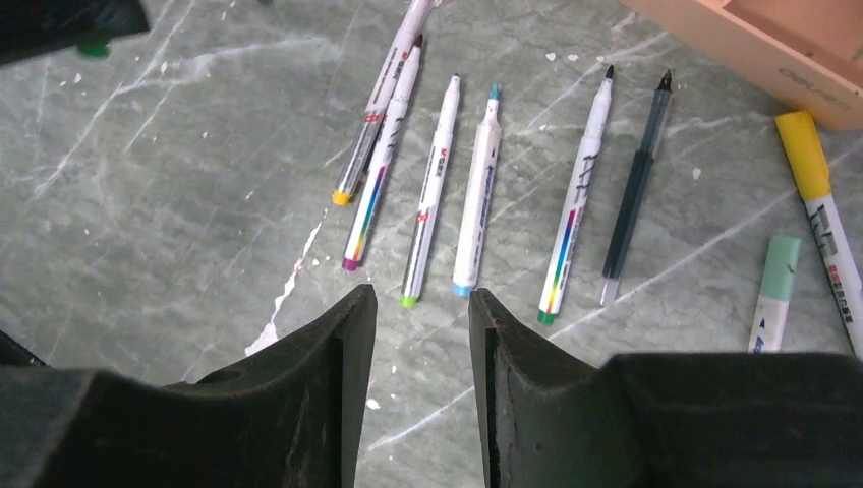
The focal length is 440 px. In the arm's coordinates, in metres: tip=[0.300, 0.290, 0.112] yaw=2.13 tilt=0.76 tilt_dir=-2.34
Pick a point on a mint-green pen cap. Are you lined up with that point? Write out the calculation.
Mint-green pen cap: at (783, 249)
Where the gripper would land, going straight down: (468, 253)
Gap right in the image ≈ 0.152 m
Gap up in the image ≈ 0.007 m
Image right, in the arm's axes = (cos(yaw), sin(yaw)) = (cos(2.13), sin(2.13)) = (-0.531, 0.848)
Image up, in the arm's axes = (-sin(yaw), cos(yaw)) = (-0.848, -0.531)
Move = gap right * image right + gap up * image up = 0.152 * (-0.531, 0.848) + 0.007 * (-0.848, -0.531) = (-0.087, 0.125) m
Goal = tip + move = (0.300, 0.290) + (-0.087, 0.125) = (0.213, 0.415) m
Distance to move = sqrt((-0.087)^2 + 0.125^2) = 0.152 m
Lined up (within 0.02 m)? 0.152 >= 0.02, so no
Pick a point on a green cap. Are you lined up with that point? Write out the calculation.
Green cap: at (547, 317)
Where the gripper would land, going straight down: (468, 253)
Gap right in the image ≈ 0.042 m
Gap up in the image ≈ -0.035 m
Image right, in the arm's axes = (cos(yaw), sin(yaw)) = (cos(2.13), sin(2.13)) = (-0.531, 0.848)
Image up, in the arm's axes = (-sin(yaw), cos(yaw)) = (-0.848, -0.531)
Move = gap right * image right + gap up * image up = 0.042 * (-0.531, 0.848) + (-0.035) * (-0.848, -0.531) = (0.007, 0.054) m
Goal = tip + move = (0.300, 0.290) + (0.007, 0.054) = (0.307, 0.344) m
Distance to move = sqrt(0.007^2 + 0.054^2) = 0.054 m
Lined up (within 0.02 m)? 0.054 >= 0.02, so no
